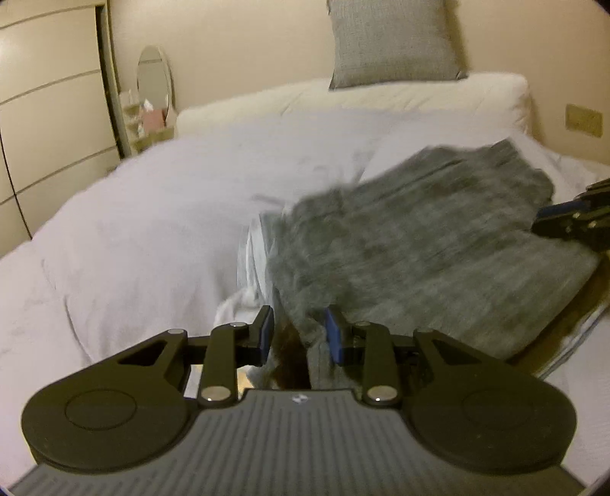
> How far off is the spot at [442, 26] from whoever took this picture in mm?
582 mm
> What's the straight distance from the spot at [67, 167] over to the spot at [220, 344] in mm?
2148 mm
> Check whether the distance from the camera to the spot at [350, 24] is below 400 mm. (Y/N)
N
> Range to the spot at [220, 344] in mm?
87 mm
